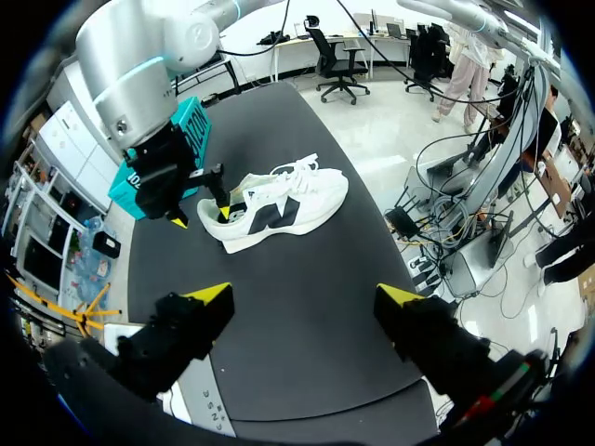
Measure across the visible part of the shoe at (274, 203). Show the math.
Actual size ≈ 11.1 cm
Endpoints: (265, 174), (283, 232)
Apparent size = √((283 − 265)² + (232 − 174)²) = 61 px
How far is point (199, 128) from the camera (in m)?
0.569
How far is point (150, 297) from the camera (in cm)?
35.5
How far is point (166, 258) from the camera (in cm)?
40.5
